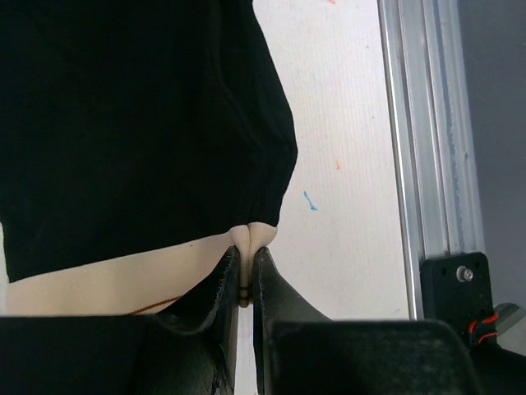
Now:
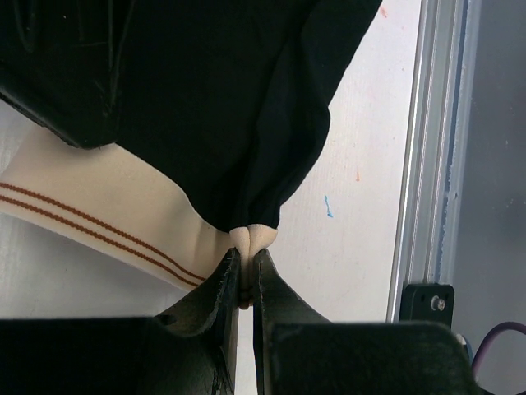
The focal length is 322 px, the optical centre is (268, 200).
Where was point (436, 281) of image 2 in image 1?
[462, 250]
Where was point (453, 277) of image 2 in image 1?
[484, 243]
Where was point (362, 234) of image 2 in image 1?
[357, 220]
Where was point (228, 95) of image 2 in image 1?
[181, 126]
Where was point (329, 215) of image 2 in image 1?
[313, 208]
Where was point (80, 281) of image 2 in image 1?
[84, 309]
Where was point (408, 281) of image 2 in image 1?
[426, 255]
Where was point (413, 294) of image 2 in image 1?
[430, 270]
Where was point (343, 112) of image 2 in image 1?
[306, 107]
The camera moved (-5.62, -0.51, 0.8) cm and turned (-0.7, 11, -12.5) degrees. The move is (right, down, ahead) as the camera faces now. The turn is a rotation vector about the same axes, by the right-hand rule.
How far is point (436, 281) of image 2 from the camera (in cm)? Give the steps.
In image 1: (462, 250)
Lens distortion: small
With the camera's turn undone = (462, 250) rotated by (0.7, -11, 12.5) degrees = (373, 273)
Shift in x = 373 − 436 = -63 px
Pixels from centre = 373 − 268 = 105 px
Depth = (focal length × move right − pixels from centre × move ahead) ÷ shift = (322 × (-5.62) − 105 × 0.8) ÷ (-63) = (-1809.64 − 84) ÷ (-63) = -1893.64 ÷ (-63) = 30.1 cm
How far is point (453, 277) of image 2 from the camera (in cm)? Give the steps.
In image 1: (484, 243)
Lens distortion: small
With the camera's turn undone = (484, 243) rotated by (0.7, -11, 12.5) degrees = (392, 270)
Shift in x = 392 − 453 = -61 px
Pixels from centre = 392 − 268 = 124 px
Depth = (focal length × move right − pixels from centre × move ahead) ÷ shift = (322 × (-5.62) − 124 × 0.8) ÷ (-61) = (-1809.64 − 99.2) ÷ (-61) = -1908.84 ÷ (-61) = 31.3 cm
